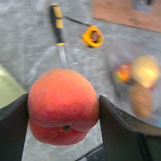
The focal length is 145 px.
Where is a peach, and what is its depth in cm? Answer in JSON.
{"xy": [63, 105], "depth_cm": 11.6}
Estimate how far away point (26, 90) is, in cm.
34.4
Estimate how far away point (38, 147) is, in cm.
34.9
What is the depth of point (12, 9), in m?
0.339
